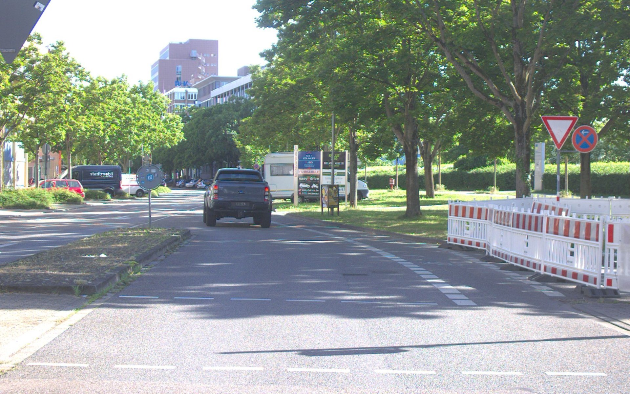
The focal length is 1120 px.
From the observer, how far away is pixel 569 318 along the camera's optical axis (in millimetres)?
12634

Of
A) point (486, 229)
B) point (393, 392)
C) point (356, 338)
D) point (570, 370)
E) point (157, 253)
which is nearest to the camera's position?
point (393, 392)

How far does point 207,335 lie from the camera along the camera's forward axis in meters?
10.9

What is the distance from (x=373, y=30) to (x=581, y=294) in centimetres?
2569

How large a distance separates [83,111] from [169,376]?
195 feet

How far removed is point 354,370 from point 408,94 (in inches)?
1157

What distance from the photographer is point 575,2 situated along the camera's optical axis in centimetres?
2974

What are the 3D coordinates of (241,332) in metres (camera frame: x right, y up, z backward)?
(-0.69, -1.34, -10.91)

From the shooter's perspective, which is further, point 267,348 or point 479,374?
point 267,348

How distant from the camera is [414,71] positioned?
114 ft

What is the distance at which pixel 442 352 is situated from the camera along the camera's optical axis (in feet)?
32.6

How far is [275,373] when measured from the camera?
8.63 m

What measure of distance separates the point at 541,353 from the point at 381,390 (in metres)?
2.39

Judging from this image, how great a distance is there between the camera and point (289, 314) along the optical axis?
12.5m

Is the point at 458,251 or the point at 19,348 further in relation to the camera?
the point at 458,251

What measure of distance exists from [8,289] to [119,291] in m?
1.40

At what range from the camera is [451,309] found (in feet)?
44.0

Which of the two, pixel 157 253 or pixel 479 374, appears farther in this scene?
pixel 157 253

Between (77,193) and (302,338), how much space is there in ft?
191

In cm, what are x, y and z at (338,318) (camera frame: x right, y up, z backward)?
(28, -136, -1223)

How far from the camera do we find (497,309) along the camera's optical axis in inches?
526

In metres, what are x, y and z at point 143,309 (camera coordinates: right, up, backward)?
(-1.90, -1.30, -12.64)

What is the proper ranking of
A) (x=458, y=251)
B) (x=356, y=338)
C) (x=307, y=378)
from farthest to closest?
(x=458, y=251) → (x=356, y=338) → (x=307, y=378)
